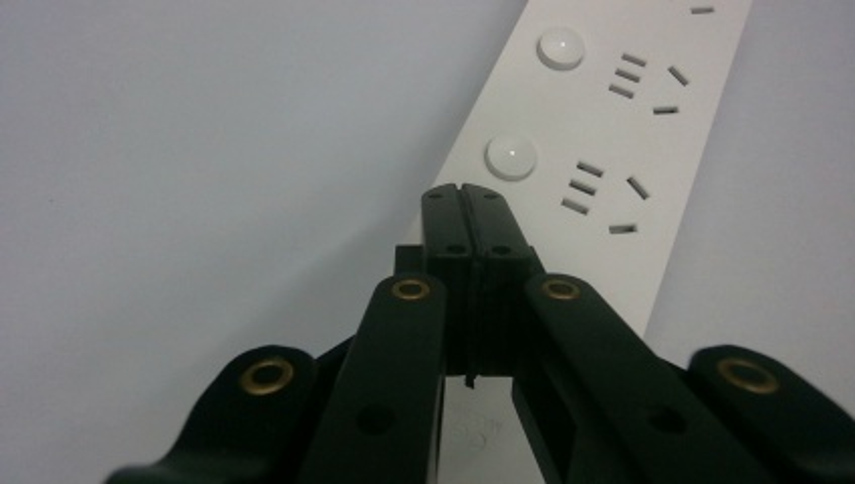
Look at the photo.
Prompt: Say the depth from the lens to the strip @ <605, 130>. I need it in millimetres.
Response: 131mm

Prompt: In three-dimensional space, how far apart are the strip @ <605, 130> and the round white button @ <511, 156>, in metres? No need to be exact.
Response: 0.03m

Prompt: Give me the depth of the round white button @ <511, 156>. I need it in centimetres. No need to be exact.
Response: 13cm

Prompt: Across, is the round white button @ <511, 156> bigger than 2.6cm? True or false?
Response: false

